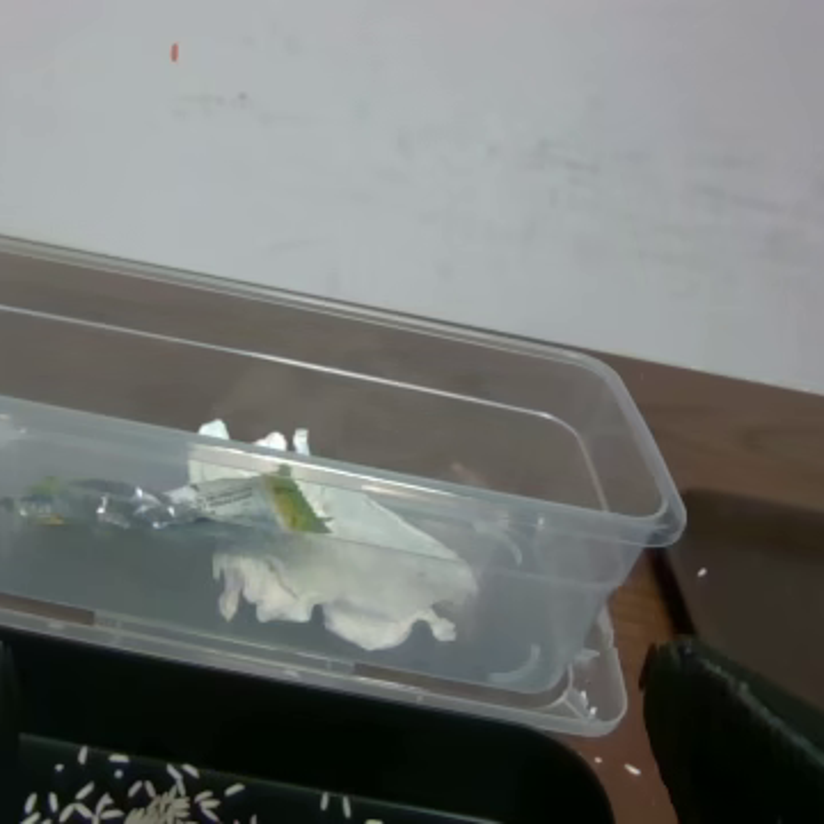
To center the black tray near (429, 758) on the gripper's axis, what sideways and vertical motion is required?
3.4 centimeters right / 14.5 centimeters down

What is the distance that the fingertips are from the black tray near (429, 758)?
approx 18.2 centimeters

